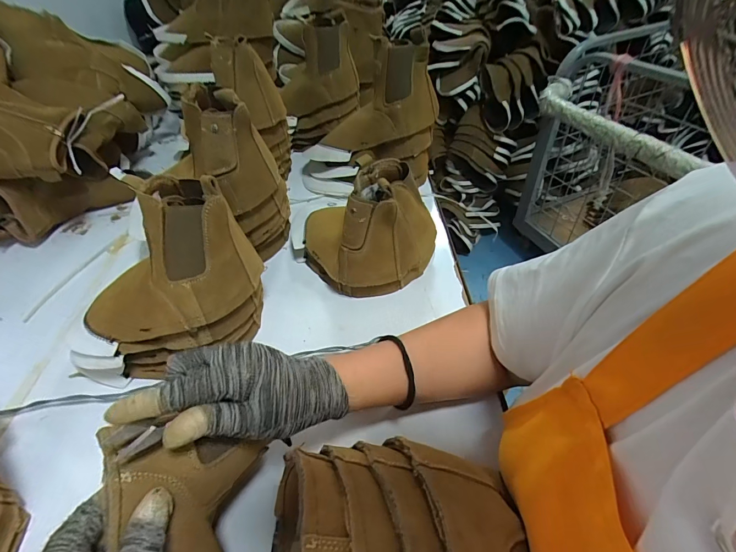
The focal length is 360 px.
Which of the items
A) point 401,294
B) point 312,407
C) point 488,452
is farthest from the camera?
point 401,294

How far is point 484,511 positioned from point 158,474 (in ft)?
0.72

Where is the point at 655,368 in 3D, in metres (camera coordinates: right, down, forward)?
(0.144, 0.046, 0.180)

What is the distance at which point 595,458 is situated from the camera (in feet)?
0.67

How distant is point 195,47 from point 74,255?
55.7 cm

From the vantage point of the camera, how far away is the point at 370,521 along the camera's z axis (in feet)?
0.66

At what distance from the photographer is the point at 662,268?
0.610 ft

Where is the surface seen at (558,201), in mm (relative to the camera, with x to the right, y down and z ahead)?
(870, -341, 1651)

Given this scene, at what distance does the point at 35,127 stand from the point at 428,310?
2.259ft

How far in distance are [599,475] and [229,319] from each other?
1.227ft

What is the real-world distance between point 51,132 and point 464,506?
0.78m

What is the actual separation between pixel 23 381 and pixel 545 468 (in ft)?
1.99

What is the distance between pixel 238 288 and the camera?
0.42 m

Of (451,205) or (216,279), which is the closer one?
(216,279)

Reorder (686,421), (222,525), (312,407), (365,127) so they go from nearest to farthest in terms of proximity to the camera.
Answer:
(686,421)
(312,407)
(222,525)
(365,127)

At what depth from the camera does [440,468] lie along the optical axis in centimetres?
25.0

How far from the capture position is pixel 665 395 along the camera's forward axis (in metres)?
0.17

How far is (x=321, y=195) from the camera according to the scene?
714 mm

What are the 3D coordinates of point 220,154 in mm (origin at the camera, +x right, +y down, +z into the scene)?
(-186, -153, 456)

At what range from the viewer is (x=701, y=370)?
0.539 feet

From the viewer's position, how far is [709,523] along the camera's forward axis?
0.15 meters

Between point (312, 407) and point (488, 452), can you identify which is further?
point (488, 452)

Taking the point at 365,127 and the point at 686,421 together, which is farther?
the point at 365,127
